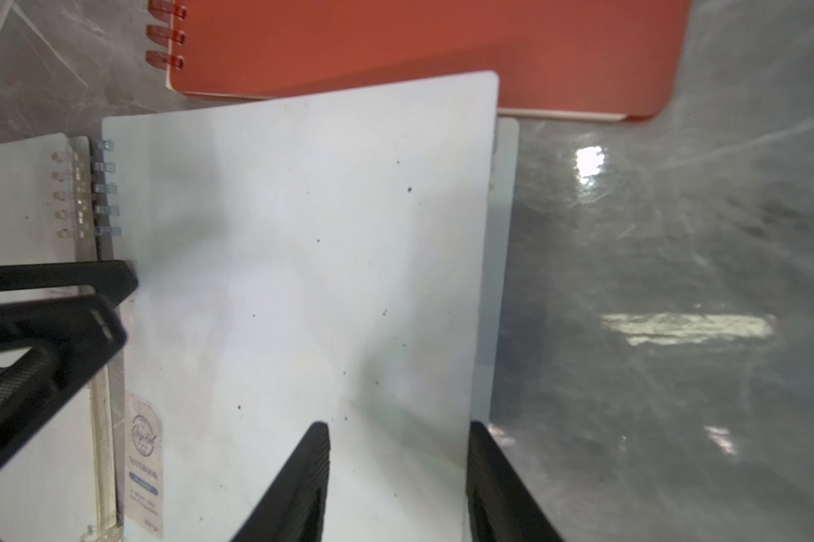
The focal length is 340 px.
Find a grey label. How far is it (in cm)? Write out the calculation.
Location: (143, 464)
Edge pixels: (144, 400), (144, 529)
Apparent size = 529 - 400 = 129 px
Actual size ≈ 7.1 cm
Depth = focal length · actual size / apparent size = 340 · 7.1 / 129 = 18.7 cm
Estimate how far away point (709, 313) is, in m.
0.092
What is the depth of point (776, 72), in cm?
8.3
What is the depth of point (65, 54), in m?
0.190
